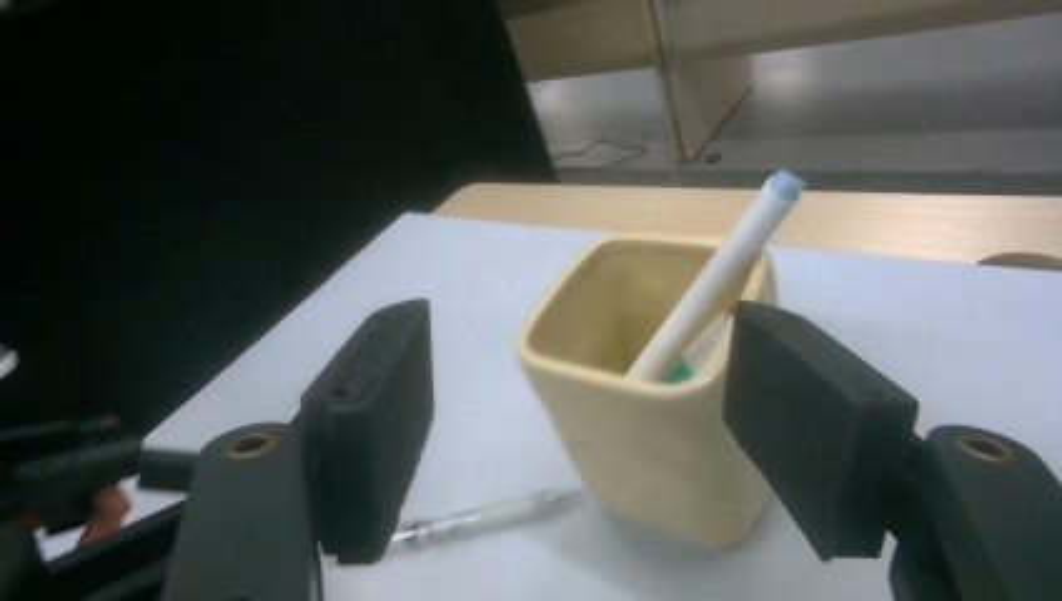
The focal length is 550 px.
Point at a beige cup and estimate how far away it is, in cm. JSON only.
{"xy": [665, 467], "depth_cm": 19.9}
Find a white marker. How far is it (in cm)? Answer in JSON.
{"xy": [740, 249], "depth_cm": 19.8}
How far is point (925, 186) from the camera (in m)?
1.35
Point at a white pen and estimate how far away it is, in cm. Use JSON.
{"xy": [544, 504], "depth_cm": 28.0}
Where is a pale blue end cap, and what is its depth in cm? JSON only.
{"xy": [787, 184], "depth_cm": 18.6}
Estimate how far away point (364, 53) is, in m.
1.31
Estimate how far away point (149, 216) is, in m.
1.05
